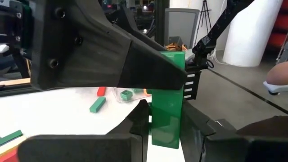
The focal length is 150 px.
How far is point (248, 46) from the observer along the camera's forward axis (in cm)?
256.1

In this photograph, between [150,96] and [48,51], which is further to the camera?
[150,96]

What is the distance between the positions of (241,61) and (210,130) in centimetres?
321.4

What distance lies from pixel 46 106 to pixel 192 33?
1.477m

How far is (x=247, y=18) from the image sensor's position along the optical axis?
7.843ft

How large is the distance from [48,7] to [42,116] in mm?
512

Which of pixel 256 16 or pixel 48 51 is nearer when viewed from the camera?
pixel 48 51

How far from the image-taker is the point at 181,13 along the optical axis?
1543 mm

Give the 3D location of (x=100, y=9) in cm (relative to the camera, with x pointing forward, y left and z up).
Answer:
(8.9, 2.7, 4.5)

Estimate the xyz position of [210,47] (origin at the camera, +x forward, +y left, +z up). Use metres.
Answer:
(0.713, -0.318, 0.172)

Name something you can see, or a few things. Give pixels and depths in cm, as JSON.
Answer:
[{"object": "green block", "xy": [167, 101], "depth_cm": 9.3}]

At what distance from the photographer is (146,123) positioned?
0.275 ft

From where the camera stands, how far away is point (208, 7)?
2.910 m

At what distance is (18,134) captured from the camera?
14.91 inches

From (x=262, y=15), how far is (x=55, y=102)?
9.944 feet

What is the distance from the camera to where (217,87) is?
2.150 metres

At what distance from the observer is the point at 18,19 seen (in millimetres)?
66

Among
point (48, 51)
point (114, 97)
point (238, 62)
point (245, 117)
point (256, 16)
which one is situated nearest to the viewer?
point (48, 51)
